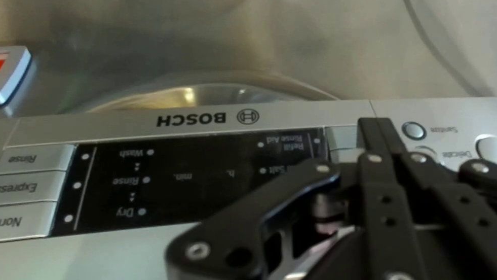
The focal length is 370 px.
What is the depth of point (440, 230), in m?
0.095
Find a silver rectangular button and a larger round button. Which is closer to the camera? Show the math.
Silver rectangular button: at (17, 221), depth ≈ 15.0 cm
Larger round button: at (495, 150), depth ≈ 19.8 cm
Depths: 15.0 < 19.8
Answer: silver rectangular button
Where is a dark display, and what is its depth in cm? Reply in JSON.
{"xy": [151, 182], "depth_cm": 16.7}
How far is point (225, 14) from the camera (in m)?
0.323
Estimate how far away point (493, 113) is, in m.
0.220
